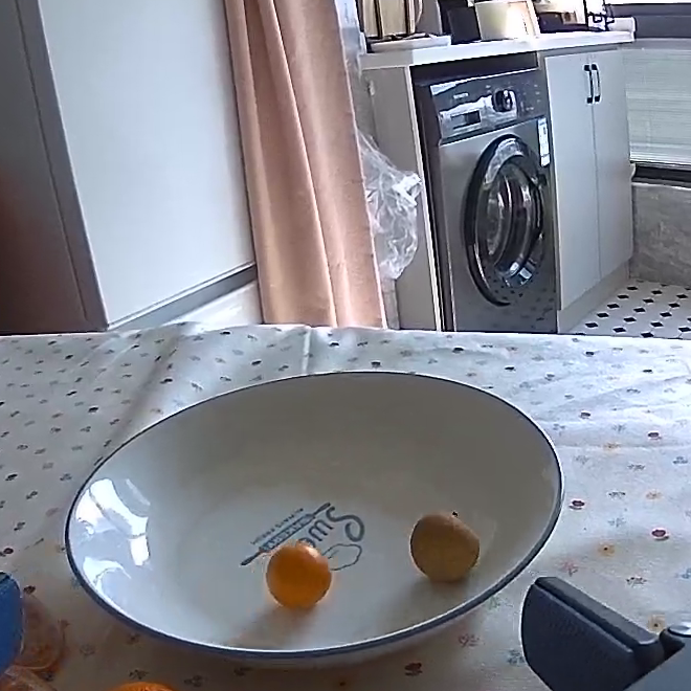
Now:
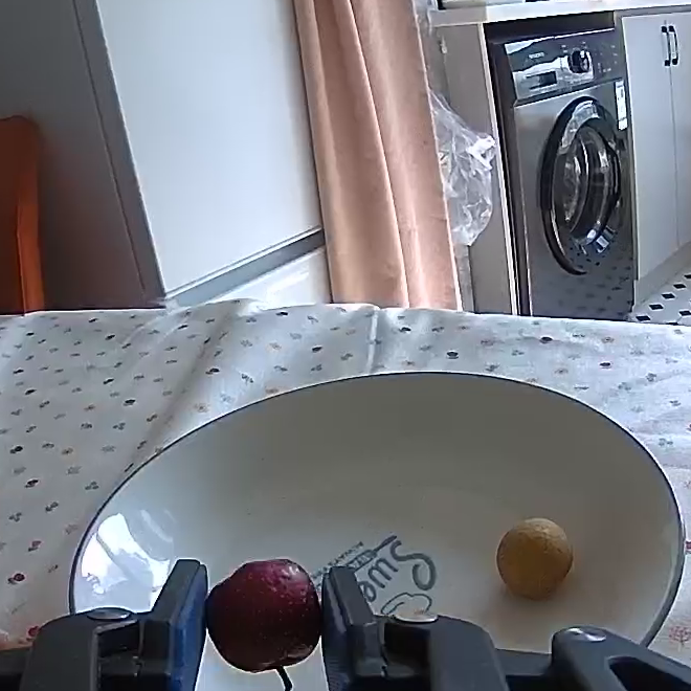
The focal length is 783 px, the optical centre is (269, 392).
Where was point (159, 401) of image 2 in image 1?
[119, 408]
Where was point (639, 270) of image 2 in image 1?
[562, 300]
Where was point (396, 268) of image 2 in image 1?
[325, 300]
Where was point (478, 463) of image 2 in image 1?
[397, 444]
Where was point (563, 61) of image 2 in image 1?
[487, 100]
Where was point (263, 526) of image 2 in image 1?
[217, 498]
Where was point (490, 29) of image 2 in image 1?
[416, 71]
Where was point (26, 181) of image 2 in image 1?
out of view
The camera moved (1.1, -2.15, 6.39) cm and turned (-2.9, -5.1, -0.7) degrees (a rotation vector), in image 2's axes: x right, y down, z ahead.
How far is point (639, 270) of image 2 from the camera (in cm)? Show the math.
In image 1: (562, 300)
Lens distortion: too large to triangulate
Depth by eye ≈ 205.6 cm
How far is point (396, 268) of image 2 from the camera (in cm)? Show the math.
In image 1: (325, 300)
Lens distortion: small
With the camera's turn undone = (325, 300) rotated by (2.9, 5.1, 0.7) degrees = (398, 259)
Shift in y = 259 - 268 = -9 px, too small to triangulate
Depth by eye ≈ 131.2 cm
